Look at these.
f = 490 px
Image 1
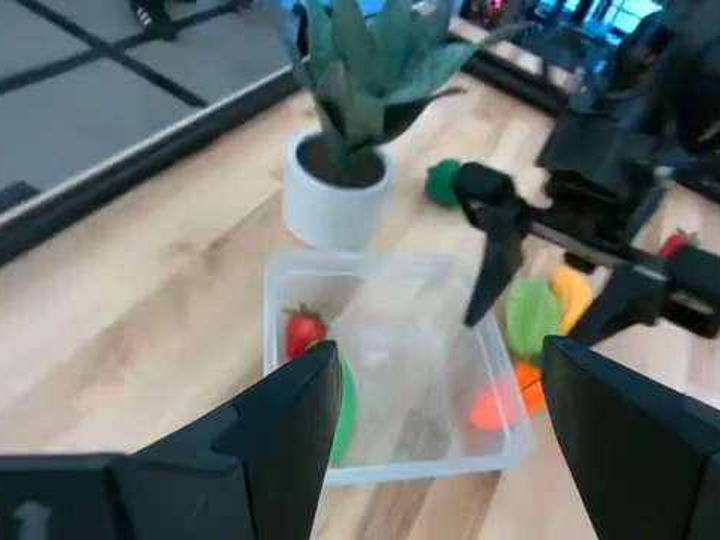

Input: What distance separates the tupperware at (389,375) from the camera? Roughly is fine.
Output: Approximately 15 in.
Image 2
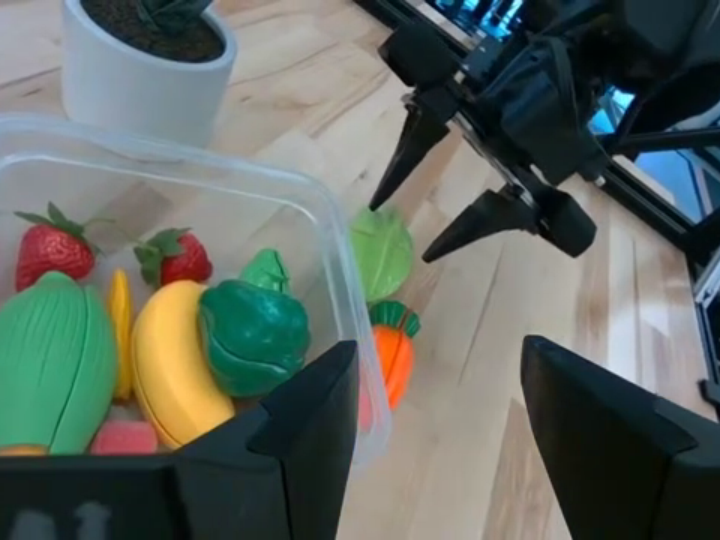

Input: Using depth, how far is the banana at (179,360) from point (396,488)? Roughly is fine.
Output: I get 5 in.
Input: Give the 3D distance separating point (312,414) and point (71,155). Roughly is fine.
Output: Just about 9 in.
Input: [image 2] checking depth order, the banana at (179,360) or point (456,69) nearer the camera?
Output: The banana at (179,360), I think.
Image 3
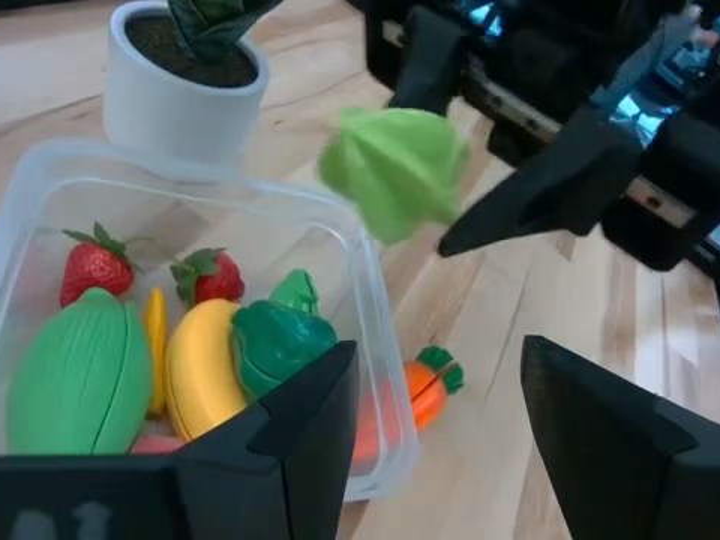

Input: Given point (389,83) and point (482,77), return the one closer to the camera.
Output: It's point (482,77).
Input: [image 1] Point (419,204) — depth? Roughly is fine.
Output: It's roughly 21 in from the lens.
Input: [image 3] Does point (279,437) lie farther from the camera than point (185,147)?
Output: no
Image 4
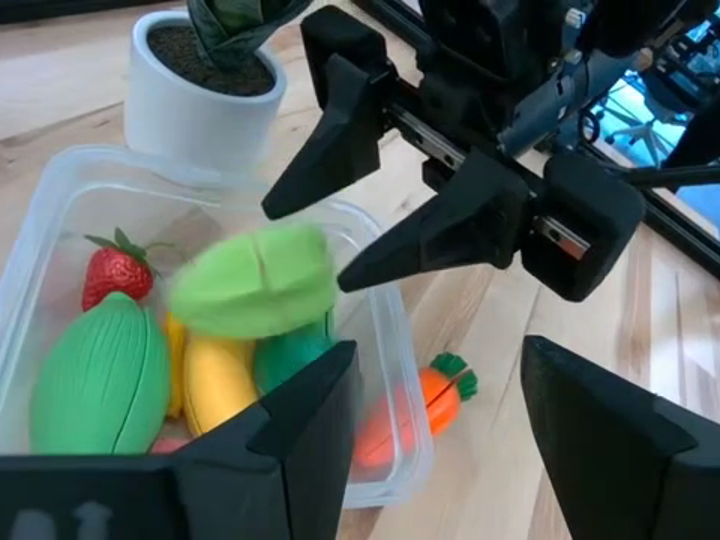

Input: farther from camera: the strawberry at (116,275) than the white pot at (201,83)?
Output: no
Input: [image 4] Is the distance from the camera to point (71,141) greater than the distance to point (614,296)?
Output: no
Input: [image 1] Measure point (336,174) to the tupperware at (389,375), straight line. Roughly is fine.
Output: approx 7 in
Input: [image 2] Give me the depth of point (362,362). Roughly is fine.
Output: It's roughly 9 in from the lens.
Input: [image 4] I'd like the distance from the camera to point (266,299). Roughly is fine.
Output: 8 in from the camera.
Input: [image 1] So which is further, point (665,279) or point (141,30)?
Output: Point (141,30) is deeper.
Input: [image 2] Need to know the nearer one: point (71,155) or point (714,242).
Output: Point (71,155) is nearer the lens.
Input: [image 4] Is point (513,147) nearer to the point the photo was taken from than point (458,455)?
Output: yes
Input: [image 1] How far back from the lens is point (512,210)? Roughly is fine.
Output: It's about 12 in away.
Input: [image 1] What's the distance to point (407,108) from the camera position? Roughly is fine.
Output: About 14 in from the camera.
